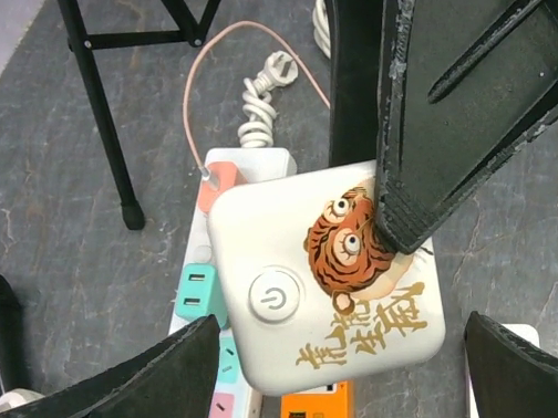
The answer for where the coloured power strip at pixel (258, 165) is vertically in the image relative to the orange socket block at pixel (317, 411) is up.
To line up with the orange socket block at pixel (317, 411), the gripper should sidestep left.
On the horizontal axis of the image, the gripper is positioned relative to the coloured power strip at pixel (258, 165) on the right.
